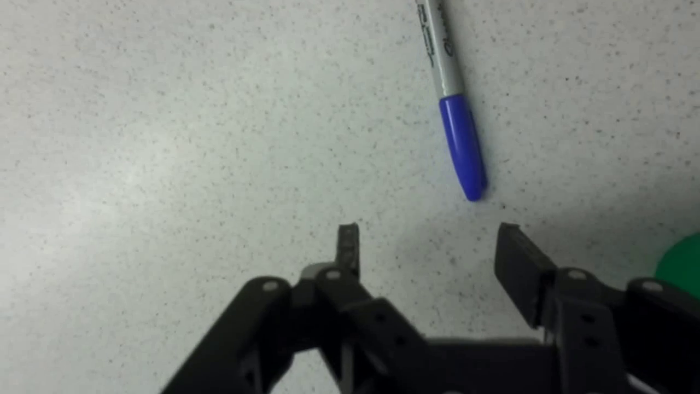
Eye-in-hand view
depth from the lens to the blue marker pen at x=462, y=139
It's roughly 19.1 cm from the lens.
